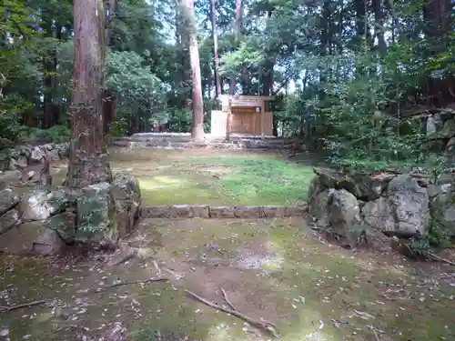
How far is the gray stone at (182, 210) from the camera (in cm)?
418.4
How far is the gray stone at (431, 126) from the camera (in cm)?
570.1
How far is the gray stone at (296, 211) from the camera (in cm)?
432.4
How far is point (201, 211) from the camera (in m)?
4.203
